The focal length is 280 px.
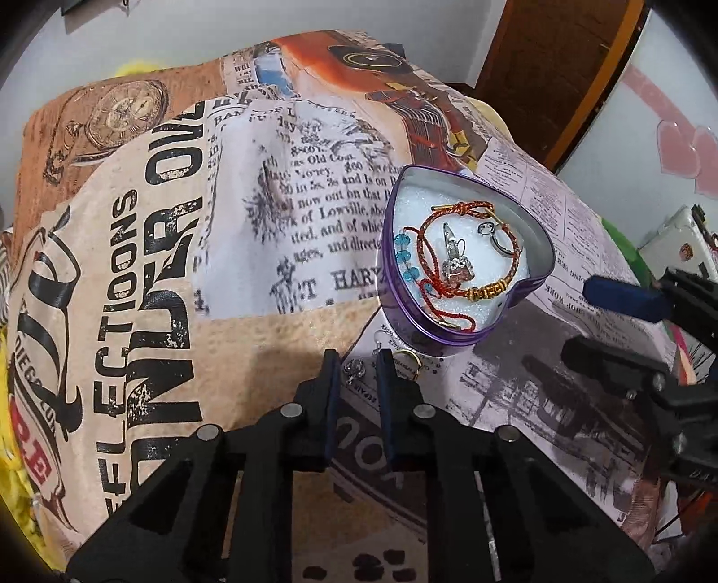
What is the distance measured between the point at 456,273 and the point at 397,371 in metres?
0.055

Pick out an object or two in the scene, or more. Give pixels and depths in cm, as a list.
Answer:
- small silver earring [355, 369]: 12.5 cm
- purple heart-shaped tin [395, 314]: 13.0 cm

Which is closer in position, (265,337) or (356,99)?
(265,337)

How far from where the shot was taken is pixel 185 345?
0.317ft

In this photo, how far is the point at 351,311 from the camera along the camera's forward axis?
5.32 inches

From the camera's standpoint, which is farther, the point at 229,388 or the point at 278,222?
the point at 278,222

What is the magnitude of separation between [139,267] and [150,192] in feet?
0.160

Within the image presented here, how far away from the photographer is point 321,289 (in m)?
0.136

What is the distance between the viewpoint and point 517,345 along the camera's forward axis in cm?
13.2

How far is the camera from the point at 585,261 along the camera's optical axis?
164 millimetres

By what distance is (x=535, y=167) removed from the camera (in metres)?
0.225

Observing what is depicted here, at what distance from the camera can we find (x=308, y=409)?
8.0 cm

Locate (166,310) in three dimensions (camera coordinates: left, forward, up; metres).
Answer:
(0.084, 0.098, -0.009)

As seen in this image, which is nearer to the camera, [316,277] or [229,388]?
[229,388]

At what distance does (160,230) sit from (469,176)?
21.8 centimetres

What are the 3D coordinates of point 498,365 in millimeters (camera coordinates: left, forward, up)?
(-72, 127, -40)

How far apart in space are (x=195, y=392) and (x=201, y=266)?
0.179ft

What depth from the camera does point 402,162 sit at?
0.182 metres
